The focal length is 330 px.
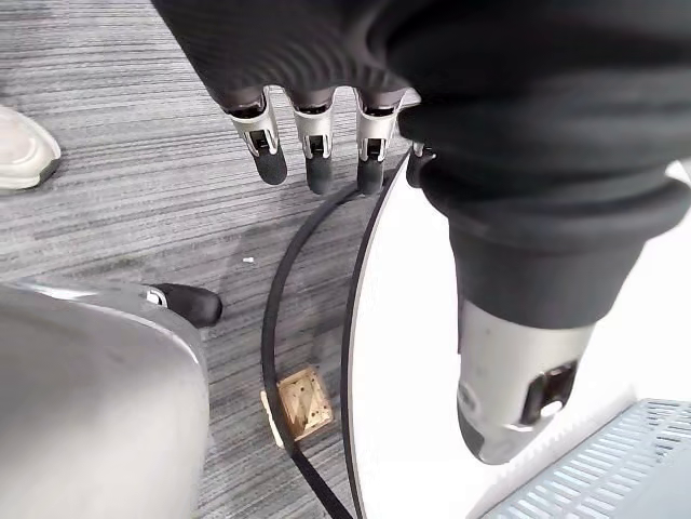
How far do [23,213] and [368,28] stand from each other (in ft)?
2.043

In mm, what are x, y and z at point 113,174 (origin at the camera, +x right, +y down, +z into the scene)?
(-376, -148, 510)

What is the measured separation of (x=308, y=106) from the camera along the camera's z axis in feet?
0.454

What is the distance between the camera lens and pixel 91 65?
515 millimetres

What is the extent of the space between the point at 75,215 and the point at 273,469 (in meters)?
0.500

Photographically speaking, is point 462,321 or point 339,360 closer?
point 462,321

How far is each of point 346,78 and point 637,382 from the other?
0.470 meters

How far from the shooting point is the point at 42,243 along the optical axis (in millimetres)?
466

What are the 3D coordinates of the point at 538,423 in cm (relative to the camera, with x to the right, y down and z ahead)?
(4.4, 3.7, 7.9)

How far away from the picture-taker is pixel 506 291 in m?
0.065

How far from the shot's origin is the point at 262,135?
152mm

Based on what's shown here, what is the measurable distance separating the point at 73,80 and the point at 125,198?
20.0 centimetres

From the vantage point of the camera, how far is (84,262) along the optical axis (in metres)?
0.482

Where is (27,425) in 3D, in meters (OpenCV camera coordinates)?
(-0.127, 0.060, 0.125)

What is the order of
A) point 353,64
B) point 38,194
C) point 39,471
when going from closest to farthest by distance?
point 353,64, point 39,471, point 38,194

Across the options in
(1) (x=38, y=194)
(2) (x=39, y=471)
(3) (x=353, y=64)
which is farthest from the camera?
(1) (x=38, y=194)

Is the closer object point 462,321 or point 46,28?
point 462,321

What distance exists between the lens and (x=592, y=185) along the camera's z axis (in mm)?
52

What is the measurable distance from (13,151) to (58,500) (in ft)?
1.873

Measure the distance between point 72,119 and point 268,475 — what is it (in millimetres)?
638

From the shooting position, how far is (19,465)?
11.5 centimetres

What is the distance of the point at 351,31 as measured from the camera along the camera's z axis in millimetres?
64

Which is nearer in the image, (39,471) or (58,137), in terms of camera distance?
(39,471)
